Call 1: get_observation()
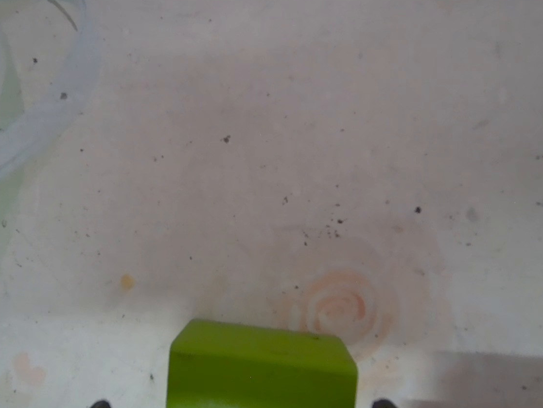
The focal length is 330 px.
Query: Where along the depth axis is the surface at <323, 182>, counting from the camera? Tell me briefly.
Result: Estimated at 0.133 meters.
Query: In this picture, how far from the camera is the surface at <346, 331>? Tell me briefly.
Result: About 0.130 meters.
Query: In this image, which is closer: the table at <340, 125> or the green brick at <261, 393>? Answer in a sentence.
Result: The green brick is in front.
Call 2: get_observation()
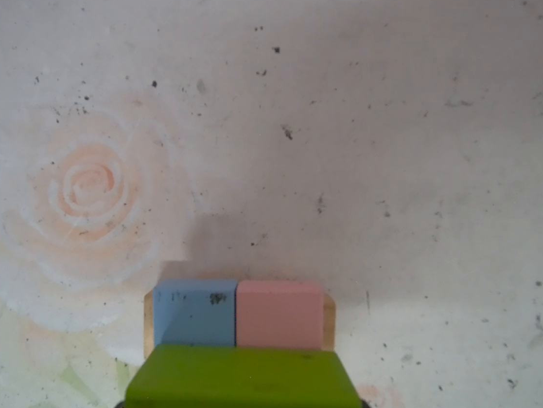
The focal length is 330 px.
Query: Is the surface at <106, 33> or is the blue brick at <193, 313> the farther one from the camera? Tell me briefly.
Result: Farther: the surface at <106, 33>
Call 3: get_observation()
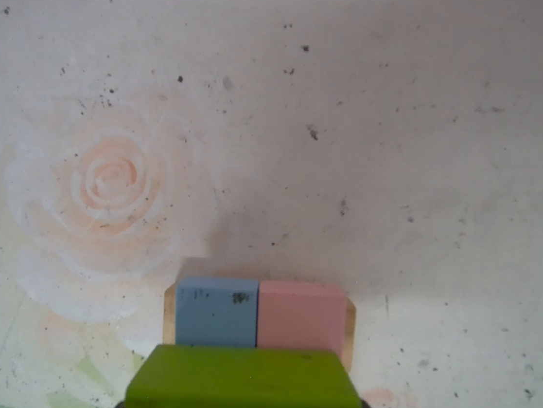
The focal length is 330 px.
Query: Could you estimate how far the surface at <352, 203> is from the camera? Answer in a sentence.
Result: The surface at <352, 203> sits about 0.138 meters away.
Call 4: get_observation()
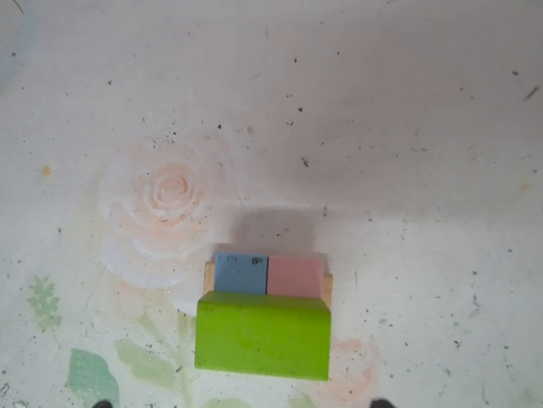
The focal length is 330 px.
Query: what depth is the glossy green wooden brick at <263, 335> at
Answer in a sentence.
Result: It's 0.144 meters away.
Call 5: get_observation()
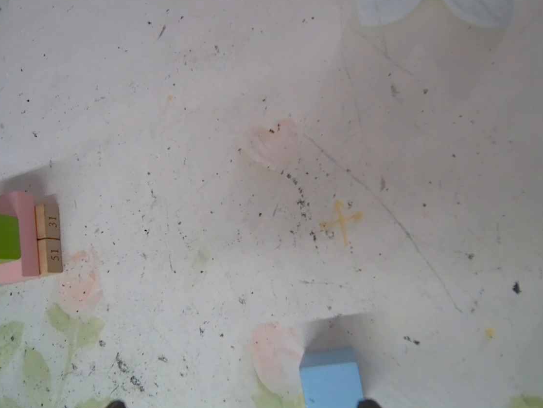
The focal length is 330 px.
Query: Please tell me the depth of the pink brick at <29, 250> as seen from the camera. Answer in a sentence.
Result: That's 0.222 meters.
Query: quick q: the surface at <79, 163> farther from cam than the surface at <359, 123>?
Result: Yep.
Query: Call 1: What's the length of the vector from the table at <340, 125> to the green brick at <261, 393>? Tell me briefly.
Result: Roughly 0.096 meters.
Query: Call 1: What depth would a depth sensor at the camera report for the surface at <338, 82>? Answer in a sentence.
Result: The camera is 0.136 meters from the surface at <338, 82>.
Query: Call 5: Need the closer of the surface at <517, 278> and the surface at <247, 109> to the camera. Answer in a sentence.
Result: That would be the surface at <517, 278>.
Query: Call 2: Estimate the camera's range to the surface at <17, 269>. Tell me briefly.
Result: 0.134 meters.
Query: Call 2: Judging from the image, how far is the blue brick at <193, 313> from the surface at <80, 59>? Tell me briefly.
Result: Approximately 0.109 meters.
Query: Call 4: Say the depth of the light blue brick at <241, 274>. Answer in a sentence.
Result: Its depth is about 0.174 meters.
